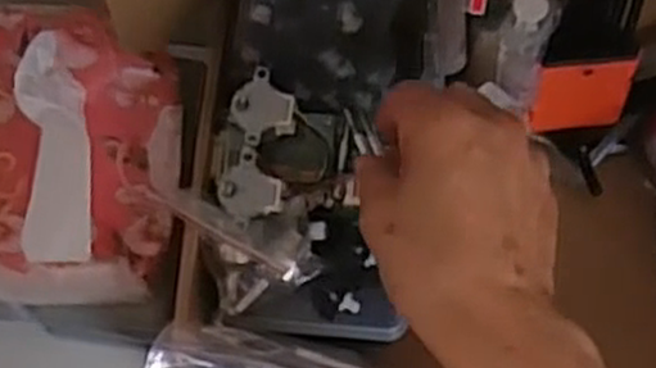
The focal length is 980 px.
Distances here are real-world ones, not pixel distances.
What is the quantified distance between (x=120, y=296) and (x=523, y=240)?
18.7cm

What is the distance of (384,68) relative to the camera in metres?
0.474

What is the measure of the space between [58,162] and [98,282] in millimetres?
59

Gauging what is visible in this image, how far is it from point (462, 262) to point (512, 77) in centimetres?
15.6

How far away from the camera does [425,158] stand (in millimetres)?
357

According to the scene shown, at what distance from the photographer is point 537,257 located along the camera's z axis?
14.14 inches

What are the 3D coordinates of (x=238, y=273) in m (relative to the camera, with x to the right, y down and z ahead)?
(-0.042, 0.042, 0.451)

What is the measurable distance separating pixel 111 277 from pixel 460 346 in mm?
175

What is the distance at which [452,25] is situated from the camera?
1.461 ft

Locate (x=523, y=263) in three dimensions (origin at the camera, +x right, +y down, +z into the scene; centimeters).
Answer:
(7.0, 2.9, 35.0)

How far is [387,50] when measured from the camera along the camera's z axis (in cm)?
46.9

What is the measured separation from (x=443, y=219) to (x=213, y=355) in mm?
132

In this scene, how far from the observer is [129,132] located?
1.507 feet

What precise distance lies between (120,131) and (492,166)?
18.8 centimetres

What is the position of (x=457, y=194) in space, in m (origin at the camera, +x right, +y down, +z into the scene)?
(0.046, 0.004, 0.348)

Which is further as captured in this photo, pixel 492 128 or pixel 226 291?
pixel 226 291

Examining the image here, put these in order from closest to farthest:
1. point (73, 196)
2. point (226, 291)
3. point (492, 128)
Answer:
point (492, 128), point (73, 196), point (226, 291)

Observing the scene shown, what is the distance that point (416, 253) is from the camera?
34.8 cm

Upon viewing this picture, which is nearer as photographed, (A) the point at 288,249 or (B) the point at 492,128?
(B) the point at 492,128

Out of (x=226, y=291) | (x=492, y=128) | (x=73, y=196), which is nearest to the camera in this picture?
(x=492, y=128)

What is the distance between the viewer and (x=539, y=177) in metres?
0.373

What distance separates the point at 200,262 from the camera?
0.443m
